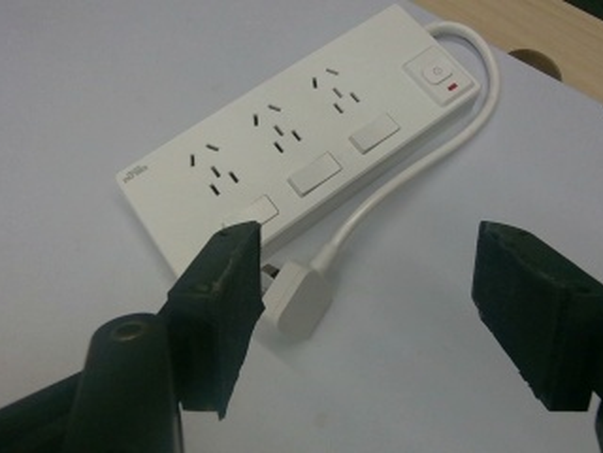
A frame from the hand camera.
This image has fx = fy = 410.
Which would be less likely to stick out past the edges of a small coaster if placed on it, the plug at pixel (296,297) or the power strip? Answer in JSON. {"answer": "the plug"}
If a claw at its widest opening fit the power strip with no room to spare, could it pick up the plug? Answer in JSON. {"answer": "yes"}
